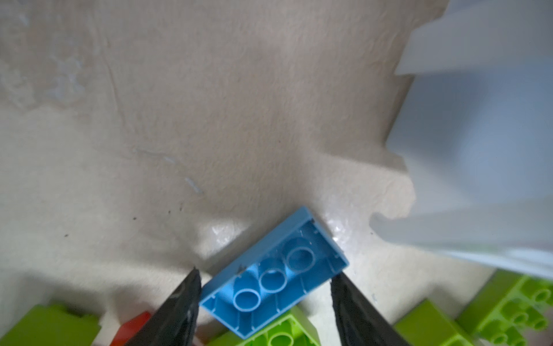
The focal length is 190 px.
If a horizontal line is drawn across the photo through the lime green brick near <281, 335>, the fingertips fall above it.
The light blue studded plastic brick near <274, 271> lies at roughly 3 in from the camera.
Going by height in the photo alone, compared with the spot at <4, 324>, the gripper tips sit higher.
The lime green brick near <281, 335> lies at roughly 4 in from the camera.
